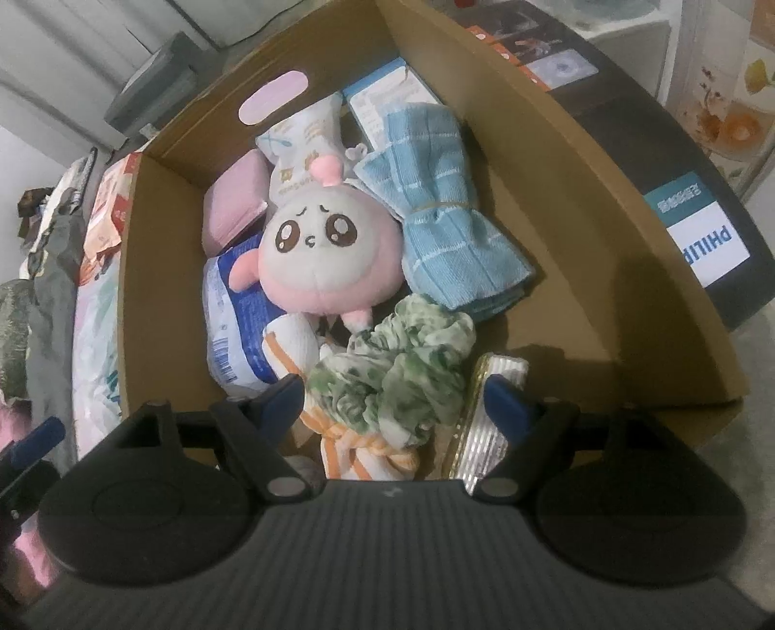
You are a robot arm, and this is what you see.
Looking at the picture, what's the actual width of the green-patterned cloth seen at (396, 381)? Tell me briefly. Roughly 8 cm.
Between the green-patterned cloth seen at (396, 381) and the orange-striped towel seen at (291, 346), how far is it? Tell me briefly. Best guess: 8 cm.
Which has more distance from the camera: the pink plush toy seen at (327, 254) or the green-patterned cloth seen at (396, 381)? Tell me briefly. The pink plush toy lies farther out.
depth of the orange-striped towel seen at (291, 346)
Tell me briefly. The camera is 21 cm from the orange-striped towel seen at (291, 346).
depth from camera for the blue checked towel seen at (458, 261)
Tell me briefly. It's 19 cm away.
